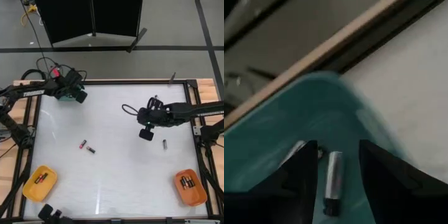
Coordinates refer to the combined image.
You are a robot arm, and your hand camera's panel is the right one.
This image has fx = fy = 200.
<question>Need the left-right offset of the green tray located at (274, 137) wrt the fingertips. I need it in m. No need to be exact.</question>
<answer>left by 0.05 m</answer>
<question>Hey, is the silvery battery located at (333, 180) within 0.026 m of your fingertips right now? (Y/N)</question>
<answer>N</answer>
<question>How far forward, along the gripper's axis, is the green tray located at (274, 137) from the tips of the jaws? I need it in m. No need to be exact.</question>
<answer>0.06 m</answer>
